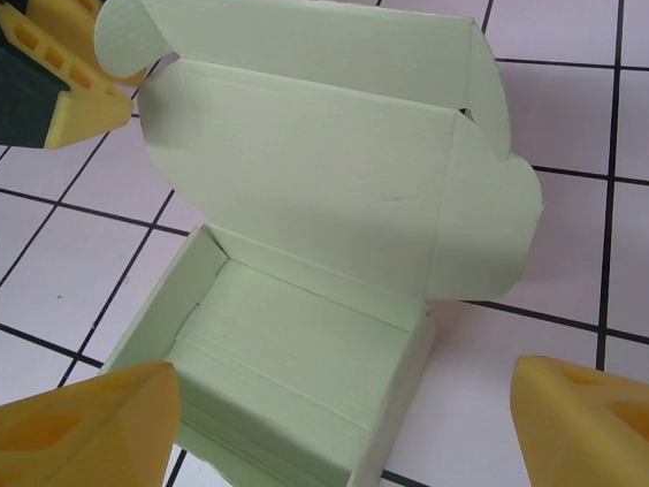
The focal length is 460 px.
Question: Sighting down the gripper, is the lid near column 306, row 121 within 0.01 meters of that line? Return a boolean.
Answer: False

Question: In the wrist view, how should the gripper be shifted to sit in line with the paper box near column 335, row 135?
Answer: Left by 0.002 meters and up by 0.016 meters.

Question: How far is it, along the gripper's heading, from the fingertips to the paper box near column 335, row 135?
Answer: 0.122 meters.

